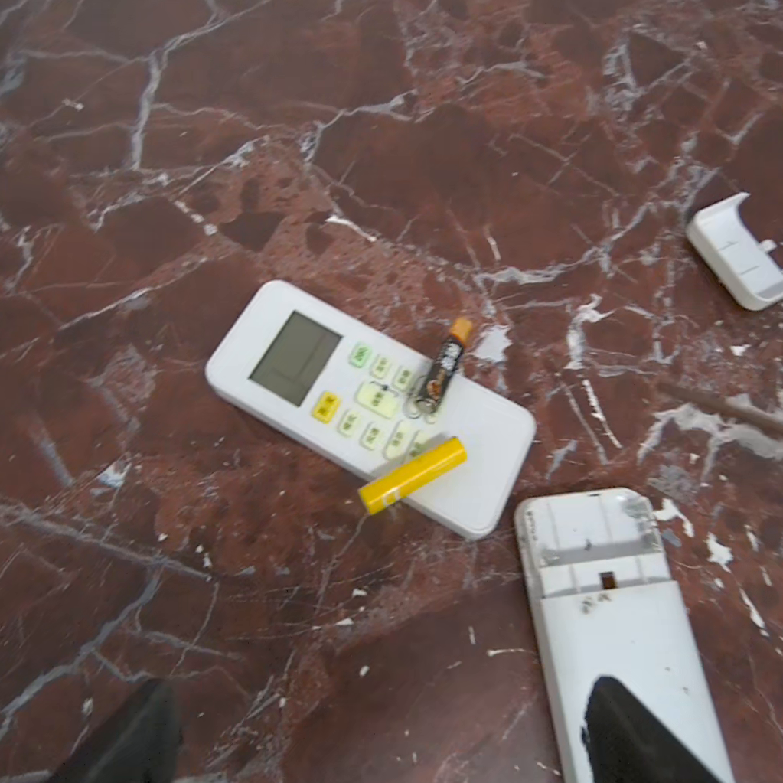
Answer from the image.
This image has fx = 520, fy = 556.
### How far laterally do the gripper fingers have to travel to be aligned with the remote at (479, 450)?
Right: 4.1 cm.

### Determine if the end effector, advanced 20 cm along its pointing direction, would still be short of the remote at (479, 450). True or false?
False.

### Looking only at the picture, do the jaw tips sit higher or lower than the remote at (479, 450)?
Lower.

